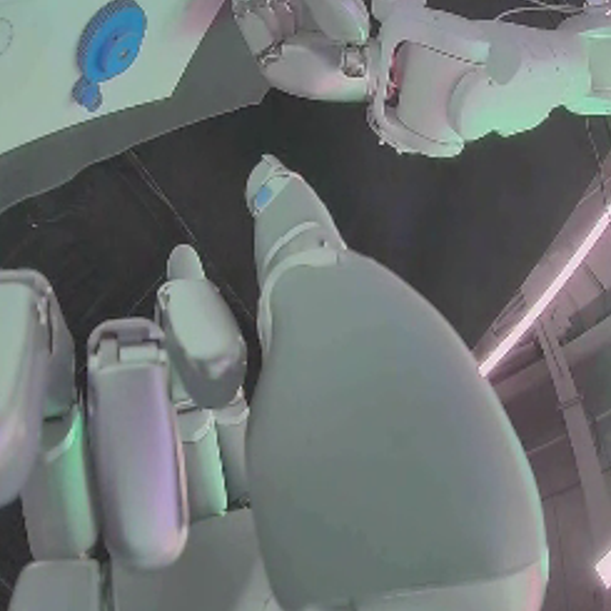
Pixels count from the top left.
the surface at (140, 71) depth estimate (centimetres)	28.5
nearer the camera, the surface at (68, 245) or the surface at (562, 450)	surface at (68, 245)
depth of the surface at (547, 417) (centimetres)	210.8
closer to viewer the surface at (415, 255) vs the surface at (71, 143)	surface at (71, 143)
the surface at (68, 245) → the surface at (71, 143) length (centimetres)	56.0
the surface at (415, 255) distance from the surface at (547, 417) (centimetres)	201.5
